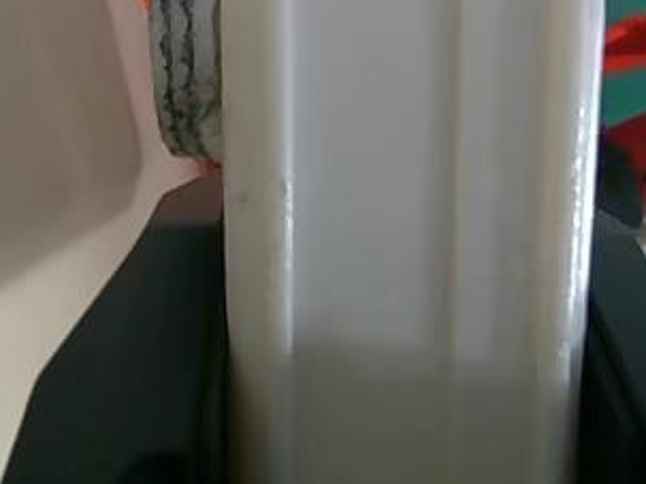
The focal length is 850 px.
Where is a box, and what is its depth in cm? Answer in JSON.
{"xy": [408, 220], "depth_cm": 6.2}
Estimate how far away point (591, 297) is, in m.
0.07
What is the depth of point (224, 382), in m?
0.06
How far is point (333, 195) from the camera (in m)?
0.06
